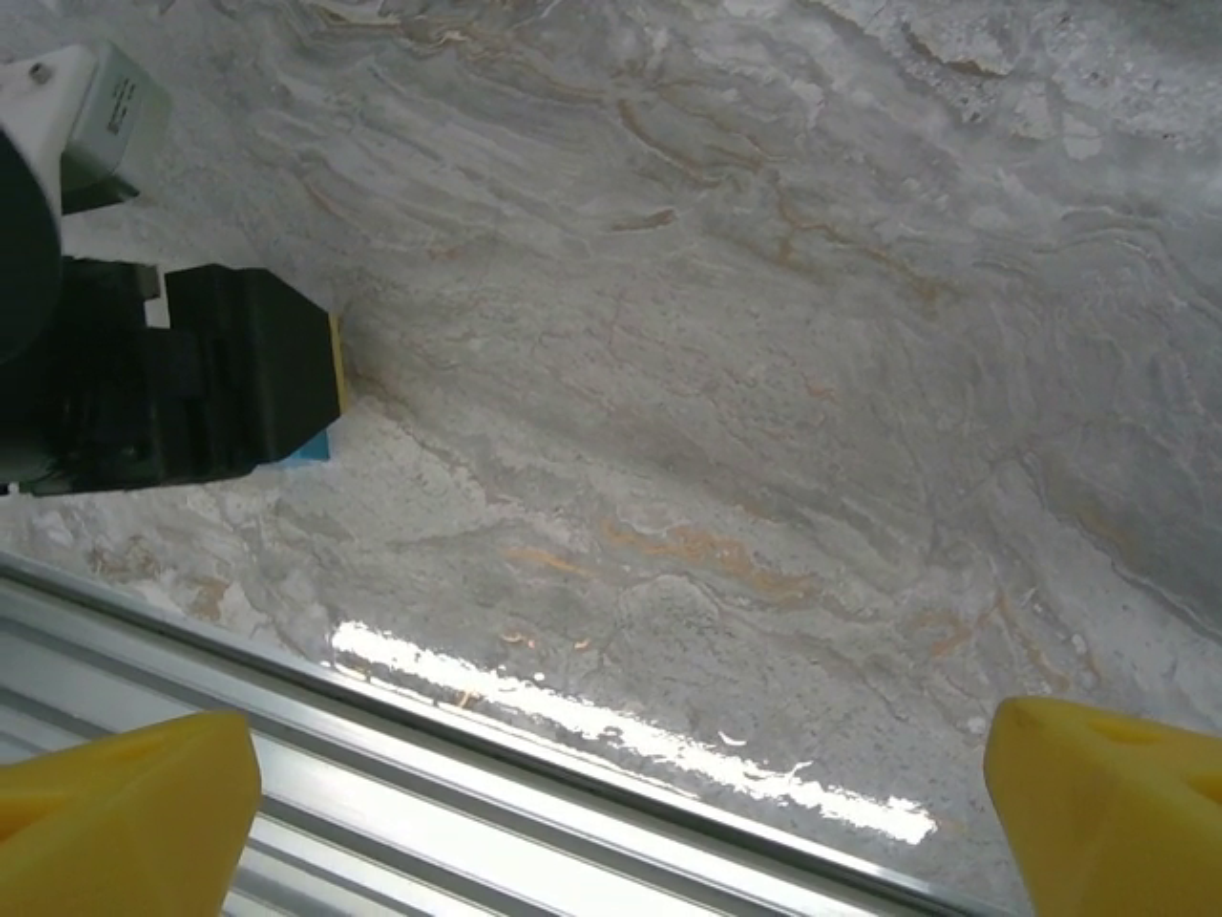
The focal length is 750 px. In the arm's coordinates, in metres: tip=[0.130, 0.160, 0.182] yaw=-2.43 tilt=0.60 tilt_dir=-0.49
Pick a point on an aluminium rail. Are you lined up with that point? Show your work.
Aluminium rail: pixel (478, 803)
Going straight down, the gripper lands at: (738, 615)
Error right in the picture ≈ -0.098 m
Error up in the picture ≈ -0.069 m
Picture right, in the arm's axes = (cos(yaw), sin(yaw)) = (cos(-2.43), sin(-2.43)) = (-0.757, -0.653)
Picture up, in the arm's axes = (-sin(yaw), cos(yaw)) = (0.653, -0.757)
Move = error right * picture right + error up * picture up = -0.098 * (-0.757, -0.653) + (-0.069) * (0.653, -0.757) = (0.029, 0.116) m
Target = tip + move = (0.130, 0.160) + (0.029, 0.116) = (0.159, 0.276) m
Distance to move = sqrt(0.029^2 + 0.116^2) = 0.120 m
Lined up (within 0.02 m)? 0.120 >= 0.02, so no
